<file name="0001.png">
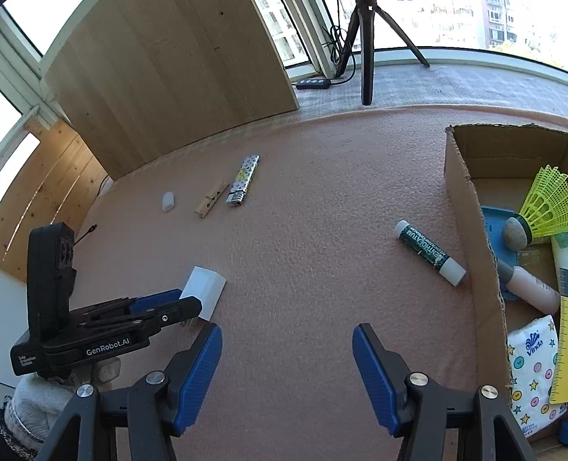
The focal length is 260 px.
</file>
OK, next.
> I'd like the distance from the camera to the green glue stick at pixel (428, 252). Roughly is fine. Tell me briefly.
Roughly 0.18 metres from the viewpoint.
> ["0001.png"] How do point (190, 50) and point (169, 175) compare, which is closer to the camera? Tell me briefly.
Pretty sure it's point (190, 50).
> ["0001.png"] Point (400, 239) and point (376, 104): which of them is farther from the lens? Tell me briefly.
The more distant is point (376, 104).
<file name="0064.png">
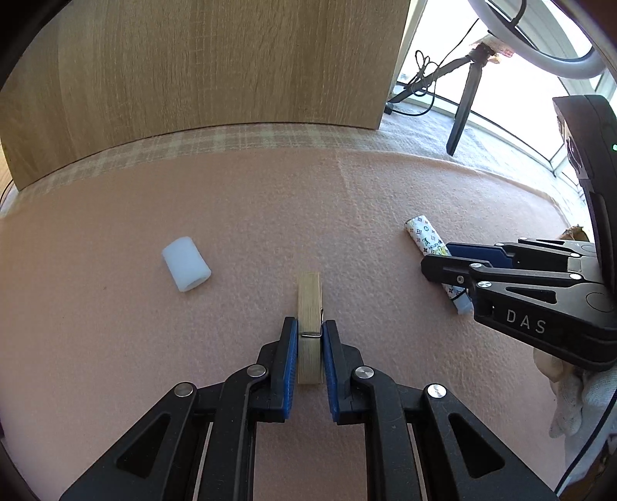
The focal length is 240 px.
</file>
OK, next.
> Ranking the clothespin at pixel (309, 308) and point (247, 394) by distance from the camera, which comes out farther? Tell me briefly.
The clothespin at pixel (309, 308) is the more distant one.
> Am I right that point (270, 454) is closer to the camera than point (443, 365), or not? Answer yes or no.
Yes
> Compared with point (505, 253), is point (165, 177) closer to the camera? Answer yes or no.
No
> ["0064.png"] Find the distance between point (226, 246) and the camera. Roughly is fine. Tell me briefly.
Somewhere near 0.15 metres.
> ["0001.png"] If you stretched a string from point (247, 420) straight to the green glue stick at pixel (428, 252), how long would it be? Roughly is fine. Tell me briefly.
About 0.20 metres apart.
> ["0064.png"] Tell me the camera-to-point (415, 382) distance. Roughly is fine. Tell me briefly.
Approximately 0.12 metres.
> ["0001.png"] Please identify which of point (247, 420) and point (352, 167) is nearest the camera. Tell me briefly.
Point (247, 420) is nearer the lens.
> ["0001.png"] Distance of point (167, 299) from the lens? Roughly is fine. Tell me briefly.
Its depth is about 0.24 metres.
